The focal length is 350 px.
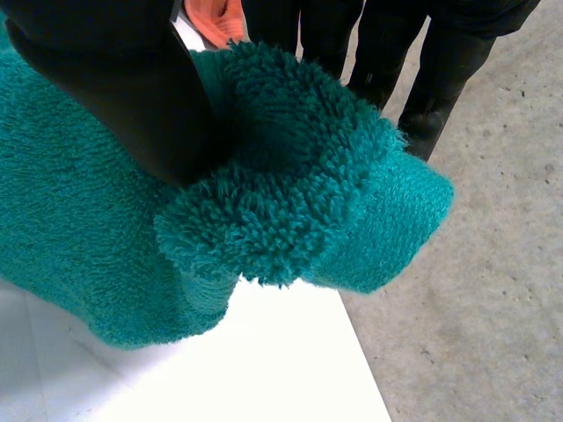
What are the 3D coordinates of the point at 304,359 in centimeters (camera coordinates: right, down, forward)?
(3.5, 20.1, 46.0)

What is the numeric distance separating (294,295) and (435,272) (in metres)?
0.270

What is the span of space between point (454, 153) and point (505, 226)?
0.147 metres

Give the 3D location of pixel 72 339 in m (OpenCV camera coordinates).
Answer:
(-0.133, 0.085, 0.222)

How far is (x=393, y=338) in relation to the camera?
635 mm

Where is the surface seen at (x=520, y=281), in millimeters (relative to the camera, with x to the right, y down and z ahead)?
(385, 117, 547)

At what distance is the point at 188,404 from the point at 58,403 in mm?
104

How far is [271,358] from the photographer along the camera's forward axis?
39.6 centimetres

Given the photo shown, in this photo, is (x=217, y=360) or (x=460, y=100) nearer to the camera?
(x=217, y=360)

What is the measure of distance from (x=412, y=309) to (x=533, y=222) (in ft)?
0.793

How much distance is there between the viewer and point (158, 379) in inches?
10.36

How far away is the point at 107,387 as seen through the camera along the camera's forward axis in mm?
229

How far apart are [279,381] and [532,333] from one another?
1.384 ft

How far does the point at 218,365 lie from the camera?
0.320 meters

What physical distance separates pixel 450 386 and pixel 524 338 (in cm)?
14.3

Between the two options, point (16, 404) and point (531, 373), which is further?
point (531, 373)

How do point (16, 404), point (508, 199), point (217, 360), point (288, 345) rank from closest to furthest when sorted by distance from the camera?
point (16, 404), point (217, 360), point (288, 345), point (508, 199)

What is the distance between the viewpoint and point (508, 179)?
56.3cm

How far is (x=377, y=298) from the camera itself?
0.651m

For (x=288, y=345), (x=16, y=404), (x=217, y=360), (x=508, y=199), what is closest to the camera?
(x=16, y=404)

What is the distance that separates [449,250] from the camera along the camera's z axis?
0.598 meters

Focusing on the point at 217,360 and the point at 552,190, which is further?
the point at 552,190

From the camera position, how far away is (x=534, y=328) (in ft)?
1.753
